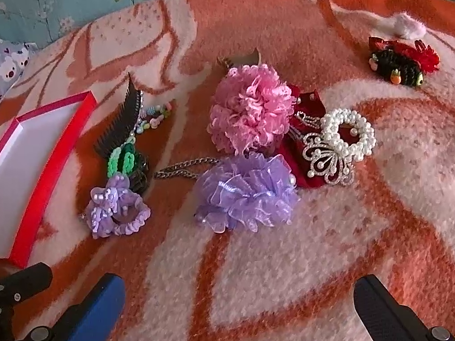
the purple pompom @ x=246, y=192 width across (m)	0.067
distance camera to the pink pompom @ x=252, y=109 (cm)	22.4
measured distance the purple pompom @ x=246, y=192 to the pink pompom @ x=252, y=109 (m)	0.089
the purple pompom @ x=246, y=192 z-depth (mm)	171
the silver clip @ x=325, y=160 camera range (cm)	21.4
